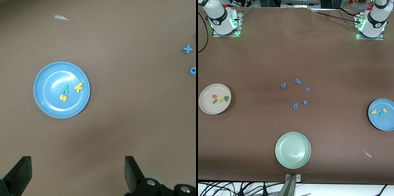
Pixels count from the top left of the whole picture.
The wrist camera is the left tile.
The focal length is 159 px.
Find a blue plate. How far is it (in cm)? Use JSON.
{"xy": [51, 81], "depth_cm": 56.7}
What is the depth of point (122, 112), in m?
0.588
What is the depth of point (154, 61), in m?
0.574
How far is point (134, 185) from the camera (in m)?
0.115
